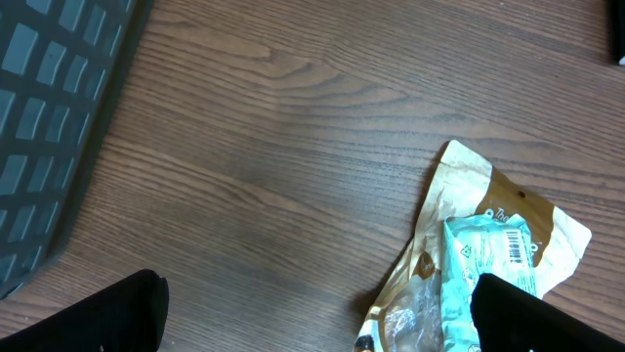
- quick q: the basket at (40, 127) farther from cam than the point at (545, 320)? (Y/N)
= Y
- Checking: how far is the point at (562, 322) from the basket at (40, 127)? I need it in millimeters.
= 272
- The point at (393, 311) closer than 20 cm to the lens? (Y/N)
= N
